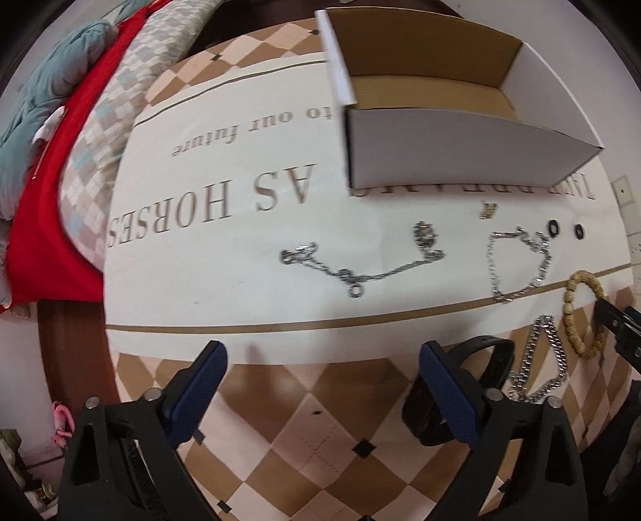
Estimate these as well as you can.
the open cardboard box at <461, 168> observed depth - 12.0 centimetres
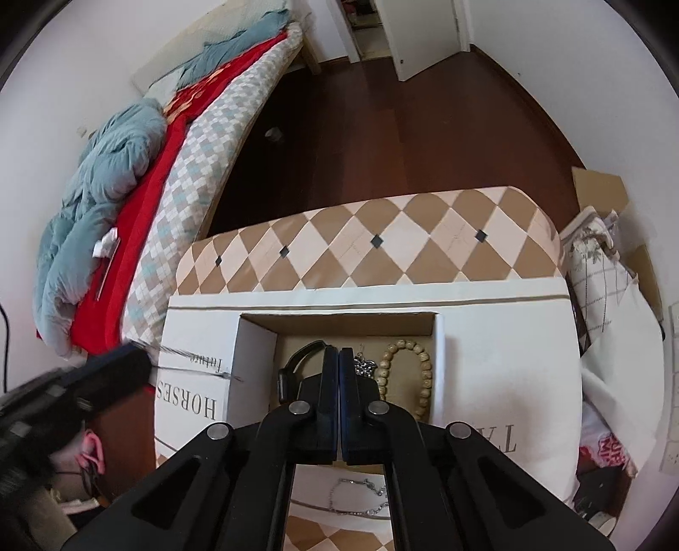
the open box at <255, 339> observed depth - 25.4 centimetres
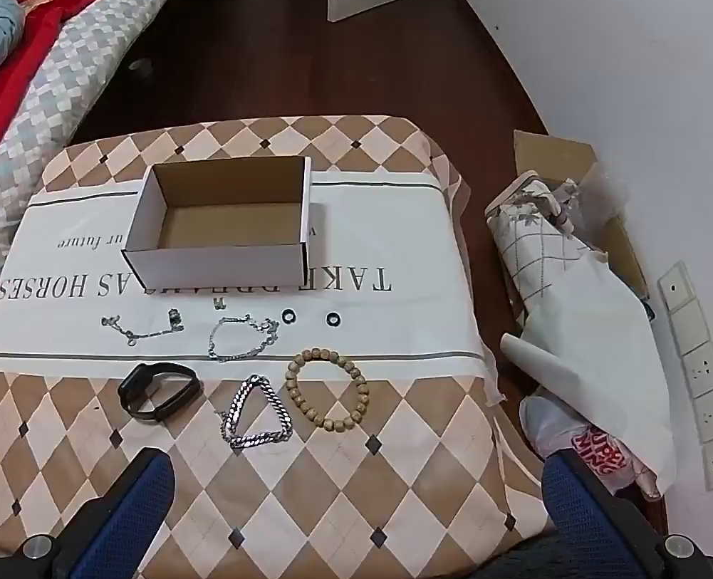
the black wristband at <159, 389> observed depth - 38.4 centimetres
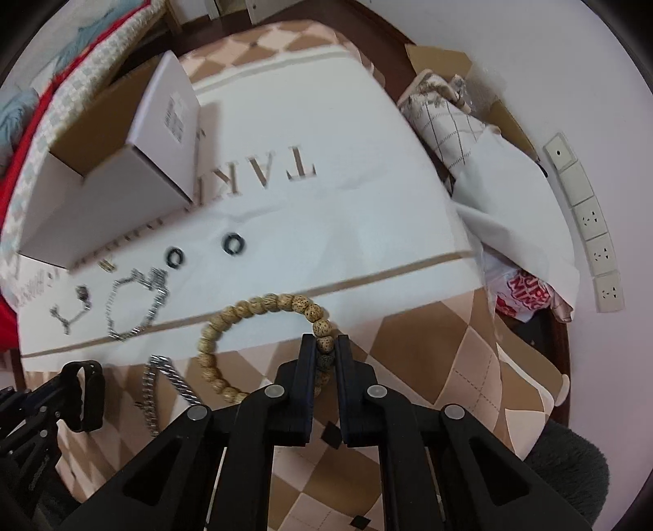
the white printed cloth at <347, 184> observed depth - 15.3 centimetres
